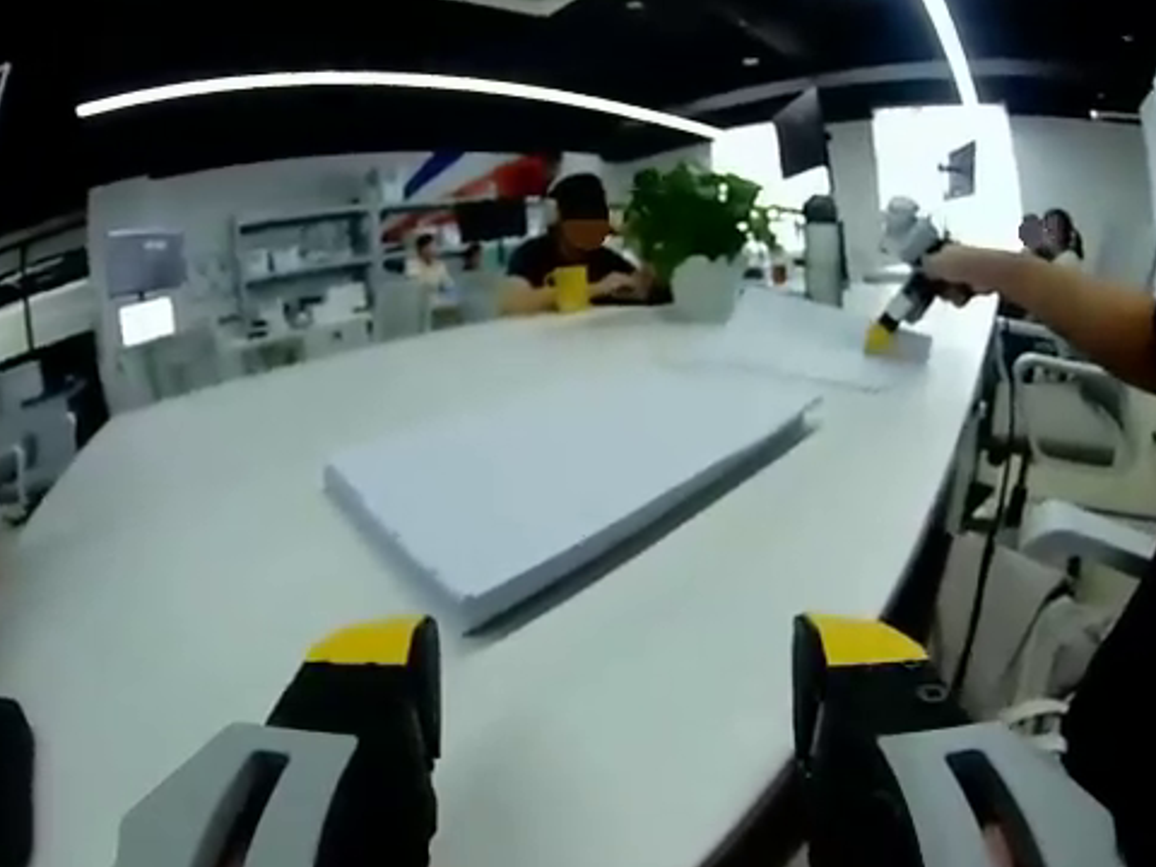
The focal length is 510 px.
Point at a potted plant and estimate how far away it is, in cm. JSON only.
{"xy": [694, 217], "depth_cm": 89.9}
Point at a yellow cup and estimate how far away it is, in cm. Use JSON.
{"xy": [571, 278], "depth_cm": 134.1}
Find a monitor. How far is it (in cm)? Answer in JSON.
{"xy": [803, 131], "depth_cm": 197.6}
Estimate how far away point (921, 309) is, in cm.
52.0
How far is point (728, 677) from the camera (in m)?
0.148
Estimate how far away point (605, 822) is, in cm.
9.9
